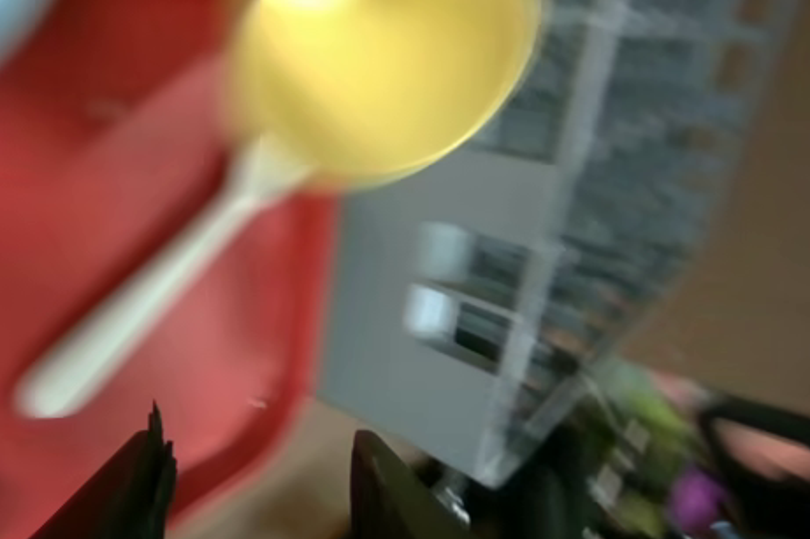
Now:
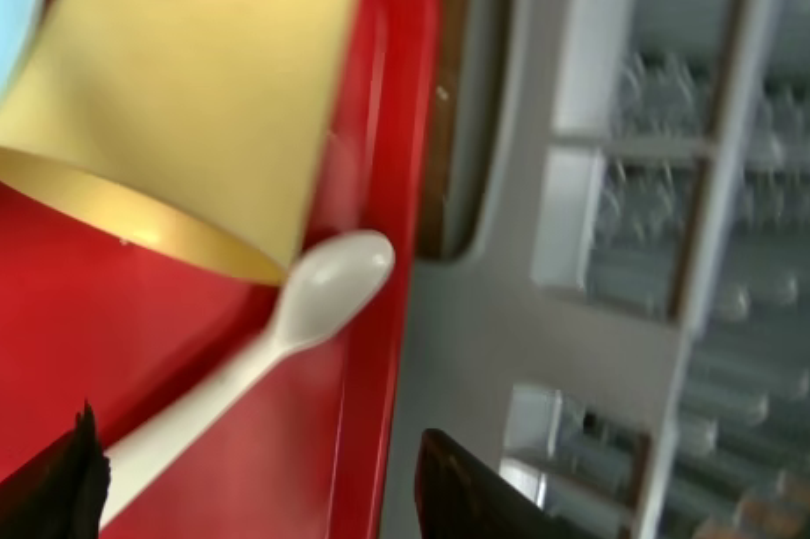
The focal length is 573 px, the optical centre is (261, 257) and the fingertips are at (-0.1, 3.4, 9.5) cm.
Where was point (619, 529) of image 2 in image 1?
[505, 326]
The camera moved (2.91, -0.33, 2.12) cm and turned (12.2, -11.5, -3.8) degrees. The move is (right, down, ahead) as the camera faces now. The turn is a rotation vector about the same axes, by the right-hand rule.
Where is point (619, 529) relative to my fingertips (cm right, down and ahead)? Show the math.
Match in image 1: (505, 326)
Lens distortion: too large to triangulate
Depth by eye ≈ 18.1 cm
Right of the camera ≈ 11.5 cm
Down from the camera ≈ 8.7 cm
From the fingertips = (right, down, depth) - fingertips = (11.5, 8.7, 18.1) - (-0.1, 3.4, 9.5) = (11.6, 5.3, 8.6) cm
If I closed now, would that point be between the fingertips? no
